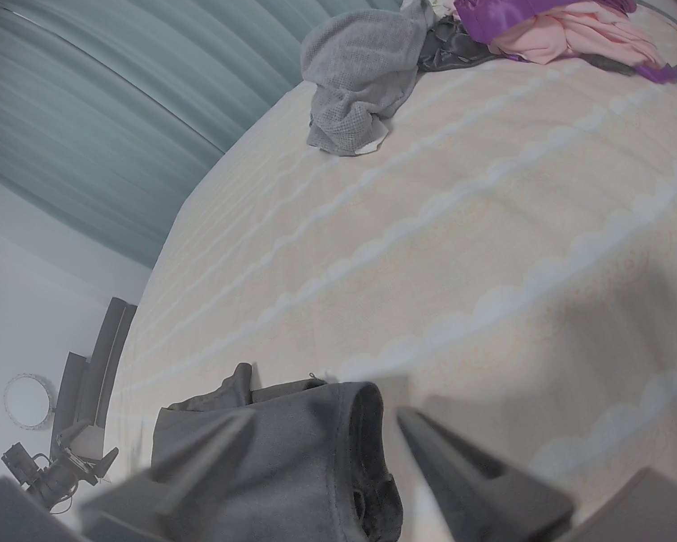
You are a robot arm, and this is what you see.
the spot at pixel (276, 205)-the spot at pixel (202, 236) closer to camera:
the spot at pixel (276, 205)
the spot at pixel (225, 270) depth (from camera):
30.9 cm
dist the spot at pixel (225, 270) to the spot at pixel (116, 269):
247.3 cm
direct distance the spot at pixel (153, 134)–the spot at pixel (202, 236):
133.4 cm
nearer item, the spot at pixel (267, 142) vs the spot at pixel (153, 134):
the spot at pixel (267, 142)
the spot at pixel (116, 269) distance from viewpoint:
171.7 cm
